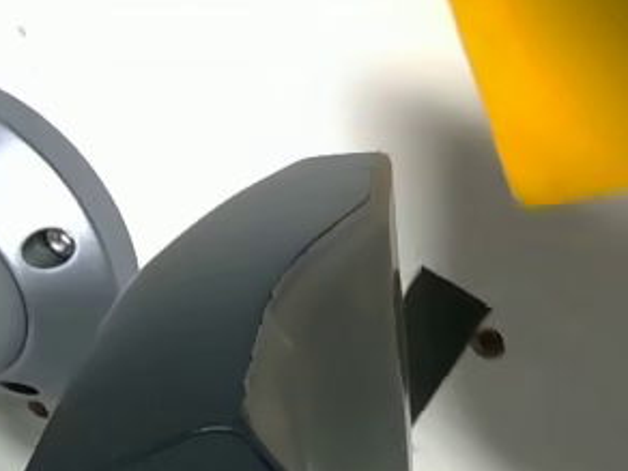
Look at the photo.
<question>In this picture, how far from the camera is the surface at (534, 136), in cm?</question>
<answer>~13 cm.</answer>
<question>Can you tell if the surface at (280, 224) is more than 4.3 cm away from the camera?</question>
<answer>Yes.</answer>
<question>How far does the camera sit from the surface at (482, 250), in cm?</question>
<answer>~19 cm.</answer>
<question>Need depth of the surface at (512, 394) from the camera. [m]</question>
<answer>~0.21 m.</answer>
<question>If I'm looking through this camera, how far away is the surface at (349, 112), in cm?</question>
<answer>~19 cm.</answer>
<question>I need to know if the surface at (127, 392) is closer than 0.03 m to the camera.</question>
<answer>No.</answer>
